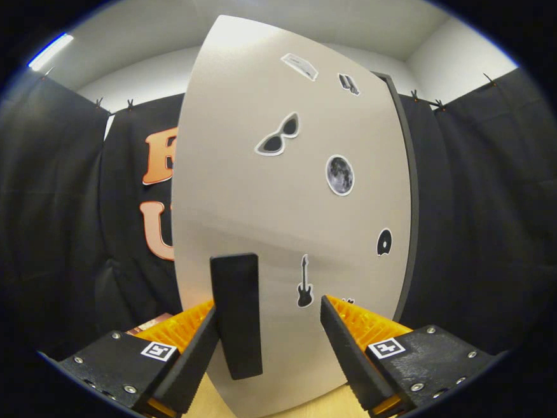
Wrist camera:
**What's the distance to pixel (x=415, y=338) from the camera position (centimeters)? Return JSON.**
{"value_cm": 6.3}

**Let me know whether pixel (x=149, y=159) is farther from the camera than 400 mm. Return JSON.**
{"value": true}

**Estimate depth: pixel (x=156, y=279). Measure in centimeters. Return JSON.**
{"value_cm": 77.1}

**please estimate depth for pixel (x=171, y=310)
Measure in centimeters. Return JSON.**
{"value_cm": 75.4}

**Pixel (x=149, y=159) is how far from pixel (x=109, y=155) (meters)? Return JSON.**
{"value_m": 0.289}

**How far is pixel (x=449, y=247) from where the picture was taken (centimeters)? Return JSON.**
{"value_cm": 75.3}

